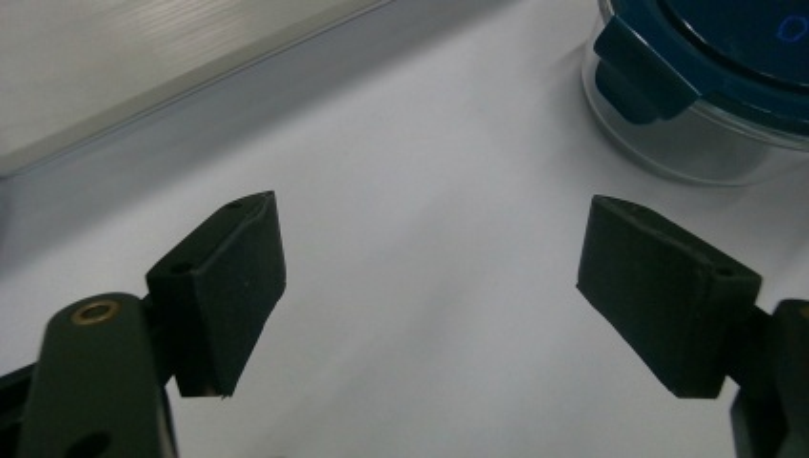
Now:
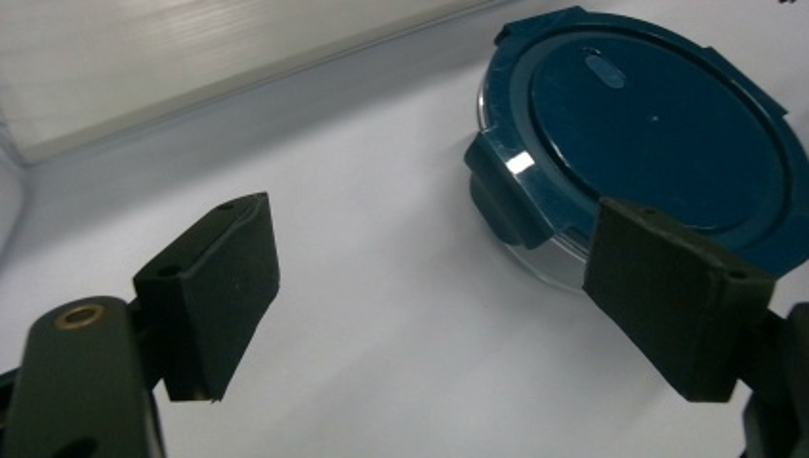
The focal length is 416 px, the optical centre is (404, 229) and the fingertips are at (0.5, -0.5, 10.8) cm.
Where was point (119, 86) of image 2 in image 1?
[89, 85]
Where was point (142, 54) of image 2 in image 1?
[111, 49]
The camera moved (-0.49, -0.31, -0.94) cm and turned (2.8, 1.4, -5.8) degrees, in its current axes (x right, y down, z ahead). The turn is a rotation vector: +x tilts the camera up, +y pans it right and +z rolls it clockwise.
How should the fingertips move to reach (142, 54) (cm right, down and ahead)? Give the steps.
Match in image 1: (111, 49)
Lens distortion: small
With the camera's turn undone = (111, 49) rotated by (-2.8, -1.4, 5.8) degrees = (121, 41)
Parallax in x = 121 - 142 = -21 px
Pixels from centre = 121 - 404 = -283 px
Depth = (focal length * move right - pixels from centre * move ahead) / parallax = (416 * (-0.49) - (-283) * (-0.94)) / (-21) = (-203.84 - 266.02) / (-21) = -469.86 / (-21) = 22.4 cm
Right of the camera ≈ -14.3 cm
Down from the camera ≈ -9.5 cm
Offset = (right, down, depth) - fingertips = (-14.3, -9.5, 22.4) - (0.5, -0.5, 10.8) = (-14.8, -9.0, 11.6) cm
If I closed now, would that point be between the fingertips? no
